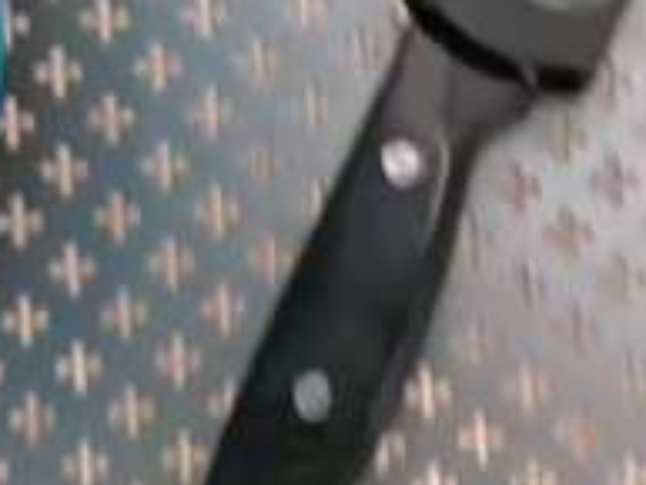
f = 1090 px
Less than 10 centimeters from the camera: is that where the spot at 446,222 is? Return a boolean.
False

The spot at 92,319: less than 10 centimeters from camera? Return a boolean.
False

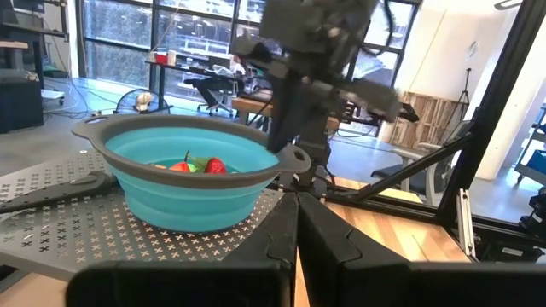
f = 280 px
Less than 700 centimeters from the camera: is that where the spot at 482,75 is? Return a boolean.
True

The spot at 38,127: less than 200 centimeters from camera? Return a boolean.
False

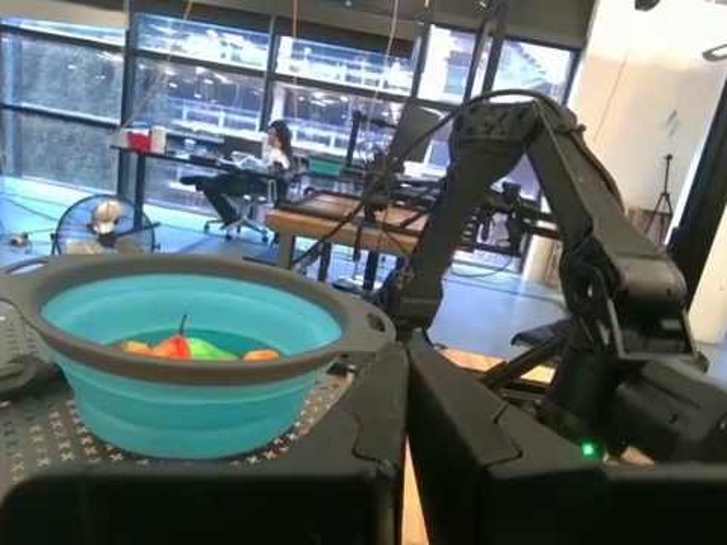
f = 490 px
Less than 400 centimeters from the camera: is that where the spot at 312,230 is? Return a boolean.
True

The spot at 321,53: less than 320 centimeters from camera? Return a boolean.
False

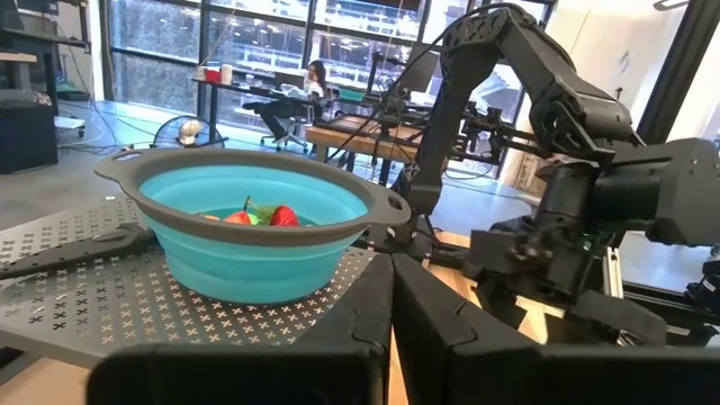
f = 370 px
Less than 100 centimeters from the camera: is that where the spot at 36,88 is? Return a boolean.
False

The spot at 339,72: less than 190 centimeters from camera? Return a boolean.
False

